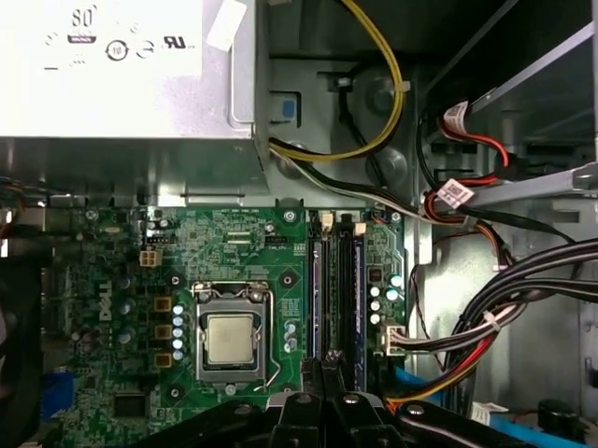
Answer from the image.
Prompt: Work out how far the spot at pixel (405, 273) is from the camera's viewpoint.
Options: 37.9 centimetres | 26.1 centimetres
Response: 26.1 centimetres

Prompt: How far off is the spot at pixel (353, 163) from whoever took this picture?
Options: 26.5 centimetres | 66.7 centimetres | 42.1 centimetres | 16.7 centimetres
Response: 26.5 centimetres

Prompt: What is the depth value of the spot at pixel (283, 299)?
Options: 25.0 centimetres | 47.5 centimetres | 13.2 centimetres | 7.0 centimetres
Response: 25.0 centimetres

